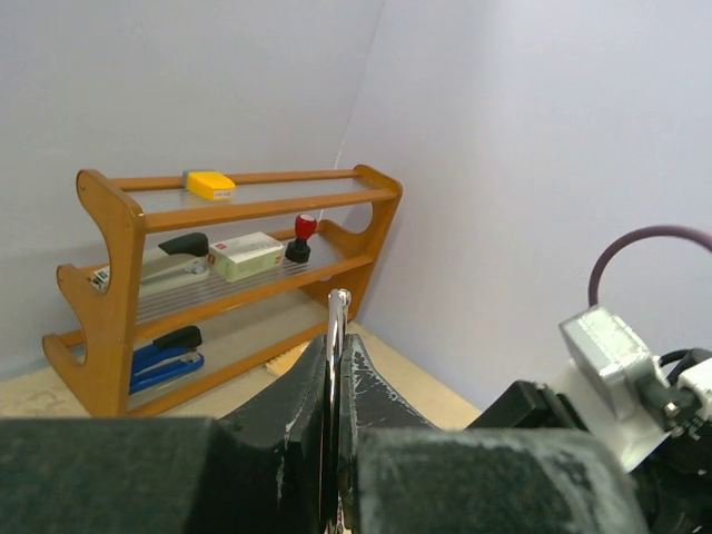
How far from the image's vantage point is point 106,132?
1.722 feet

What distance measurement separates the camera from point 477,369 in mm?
813

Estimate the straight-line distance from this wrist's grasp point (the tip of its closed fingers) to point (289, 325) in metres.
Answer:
0.69

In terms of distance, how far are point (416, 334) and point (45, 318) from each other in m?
0.62

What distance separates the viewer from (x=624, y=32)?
0.59 metres

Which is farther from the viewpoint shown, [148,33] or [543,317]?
[543,317]

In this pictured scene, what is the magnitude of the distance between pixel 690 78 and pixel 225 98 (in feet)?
2.08

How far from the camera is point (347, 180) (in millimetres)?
747

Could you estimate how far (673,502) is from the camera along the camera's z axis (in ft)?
0.80

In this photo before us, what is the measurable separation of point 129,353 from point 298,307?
0.44 meters

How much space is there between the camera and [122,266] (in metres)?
0.41

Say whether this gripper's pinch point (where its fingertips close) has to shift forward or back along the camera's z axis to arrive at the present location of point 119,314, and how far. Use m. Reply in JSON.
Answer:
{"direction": "forward", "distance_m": 0.286}

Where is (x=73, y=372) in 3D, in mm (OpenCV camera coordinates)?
(-360, 127, 535)

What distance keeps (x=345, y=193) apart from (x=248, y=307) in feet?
1.03

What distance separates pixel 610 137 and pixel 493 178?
0.18 m

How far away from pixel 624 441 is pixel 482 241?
1.916ft

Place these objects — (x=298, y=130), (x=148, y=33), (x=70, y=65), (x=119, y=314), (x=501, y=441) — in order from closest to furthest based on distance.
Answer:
(x=501, y=441) < (x=119, y=314) < (x=70, y=65) < (x=148, y=33) < (x=298, y=130)

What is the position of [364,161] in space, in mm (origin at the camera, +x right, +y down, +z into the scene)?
(6, -220, 875)

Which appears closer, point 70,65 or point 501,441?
point 501,441

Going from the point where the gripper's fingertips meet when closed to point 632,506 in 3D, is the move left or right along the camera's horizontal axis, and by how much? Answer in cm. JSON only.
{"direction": "right", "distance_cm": 2.8}

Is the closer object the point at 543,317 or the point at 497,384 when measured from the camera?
the point at 543,317

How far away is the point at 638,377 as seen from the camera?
0.19m

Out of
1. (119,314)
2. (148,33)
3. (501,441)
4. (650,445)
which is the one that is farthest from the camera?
(148,33)

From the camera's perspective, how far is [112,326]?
449 mm

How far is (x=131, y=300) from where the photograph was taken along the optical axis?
42.4 cm

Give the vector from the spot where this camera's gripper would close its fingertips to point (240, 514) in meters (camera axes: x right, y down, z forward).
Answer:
(-0.004, 0.000, -0.105)

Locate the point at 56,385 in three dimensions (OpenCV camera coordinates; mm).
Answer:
(-396, 149, 555)
